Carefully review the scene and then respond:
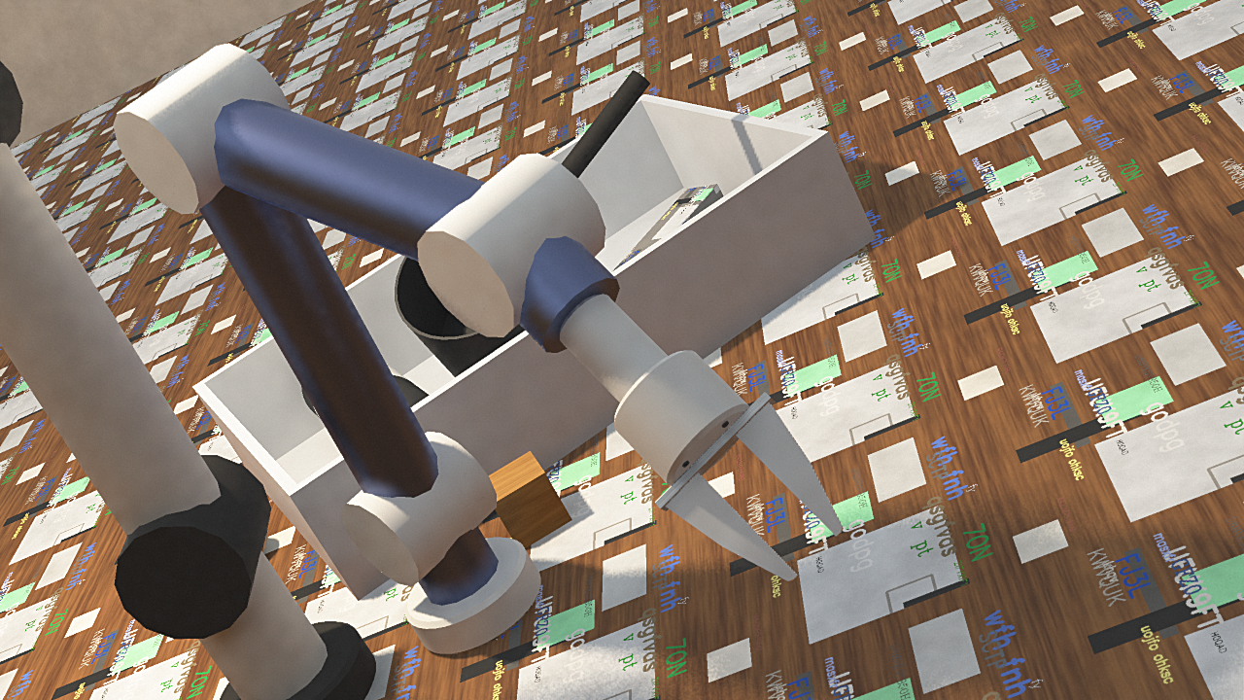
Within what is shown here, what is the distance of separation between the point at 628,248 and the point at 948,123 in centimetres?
37.3

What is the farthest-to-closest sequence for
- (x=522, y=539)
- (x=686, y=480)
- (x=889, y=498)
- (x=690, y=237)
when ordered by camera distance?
(x=690, y=237), (x=522, y=539), (x=889, y=498), (x=686, y=480)

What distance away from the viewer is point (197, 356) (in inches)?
92.33

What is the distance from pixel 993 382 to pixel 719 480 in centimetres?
23.6

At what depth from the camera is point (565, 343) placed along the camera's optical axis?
1.13 m

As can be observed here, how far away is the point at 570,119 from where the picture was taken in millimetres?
2485

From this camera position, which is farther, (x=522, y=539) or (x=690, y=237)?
(x=690, y=237)

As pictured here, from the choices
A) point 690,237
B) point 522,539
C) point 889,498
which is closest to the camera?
point 889,498

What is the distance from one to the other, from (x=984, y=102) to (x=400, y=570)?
0.85 m

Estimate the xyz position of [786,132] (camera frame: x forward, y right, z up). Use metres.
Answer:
(1.719, 0.160, 0.210)

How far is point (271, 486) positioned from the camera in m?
1.68

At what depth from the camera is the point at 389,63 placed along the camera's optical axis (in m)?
3.28

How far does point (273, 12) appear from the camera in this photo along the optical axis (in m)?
4.21

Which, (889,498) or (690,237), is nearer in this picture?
(889,498)

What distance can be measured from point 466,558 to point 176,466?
237 mm

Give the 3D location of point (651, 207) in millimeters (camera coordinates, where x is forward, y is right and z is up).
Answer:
(2041, 34, 164)

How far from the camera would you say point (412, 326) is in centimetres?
173.1

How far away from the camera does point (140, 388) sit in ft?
4.30

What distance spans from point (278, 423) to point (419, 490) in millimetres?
578

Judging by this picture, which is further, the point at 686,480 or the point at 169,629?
the point at 169,629

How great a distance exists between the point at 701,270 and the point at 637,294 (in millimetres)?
68

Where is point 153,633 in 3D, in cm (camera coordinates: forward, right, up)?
(169.9, -44.9, -27.1)

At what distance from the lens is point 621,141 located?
6.585ft
